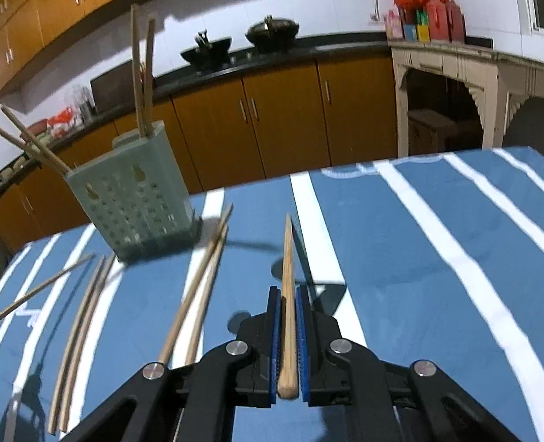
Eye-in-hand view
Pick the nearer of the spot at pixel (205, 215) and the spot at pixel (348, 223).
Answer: the spot at pixel (348, 223)
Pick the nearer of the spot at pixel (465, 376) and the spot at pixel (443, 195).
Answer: the spot at pixel (465, 376)
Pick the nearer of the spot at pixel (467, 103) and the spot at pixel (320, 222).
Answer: the spot at pixel (320, 222)
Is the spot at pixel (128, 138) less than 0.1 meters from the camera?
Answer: no
